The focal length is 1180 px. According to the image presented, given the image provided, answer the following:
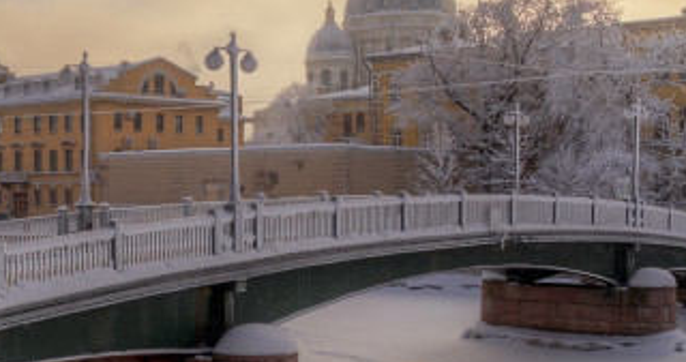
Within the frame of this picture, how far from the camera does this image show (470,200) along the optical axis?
24770 millimetres

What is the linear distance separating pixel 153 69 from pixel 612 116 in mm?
27248

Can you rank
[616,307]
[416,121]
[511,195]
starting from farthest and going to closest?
[416,121], [616,307], [511,195]

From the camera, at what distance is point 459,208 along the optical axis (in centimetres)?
2473

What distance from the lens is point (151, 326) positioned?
17.7 m

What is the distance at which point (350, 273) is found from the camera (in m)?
21.9

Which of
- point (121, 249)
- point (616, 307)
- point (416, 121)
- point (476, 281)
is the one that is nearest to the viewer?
point (121, 249)

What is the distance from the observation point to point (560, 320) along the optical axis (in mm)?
33016

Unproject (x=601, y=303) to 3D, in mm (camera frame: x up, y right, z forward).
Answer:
(-3275, 6864, 32371)

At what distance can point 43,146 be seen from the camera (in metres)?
63.3

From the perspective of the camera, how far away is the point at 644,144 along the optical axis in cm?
5249

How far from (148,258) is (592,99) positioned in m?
32.0

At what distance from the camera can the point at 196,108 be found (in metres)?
66.1

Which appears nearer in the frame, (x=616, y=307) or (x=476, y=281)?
(x=616, y=307)

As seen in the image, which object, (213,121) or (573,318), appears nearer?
(573,318)

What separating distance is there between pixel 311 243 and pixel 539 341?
13765 millimetres

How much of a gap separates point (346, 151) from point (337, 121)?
92.8ft

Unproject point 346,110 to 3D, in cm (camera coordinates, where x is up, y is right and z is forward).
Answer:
(467, 18, 7883)

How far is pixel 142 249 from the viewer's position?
17.2 meters

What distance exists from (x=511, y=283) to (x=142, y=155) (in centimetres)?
2705

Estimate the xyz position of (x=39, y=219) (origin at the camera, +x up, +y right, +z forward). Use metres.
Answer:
(-0.64, -5.08, 19.50)

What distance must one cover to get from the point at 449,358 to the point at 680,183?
26.4 metres

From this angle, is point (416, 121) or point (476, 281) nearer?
point (476, 281)
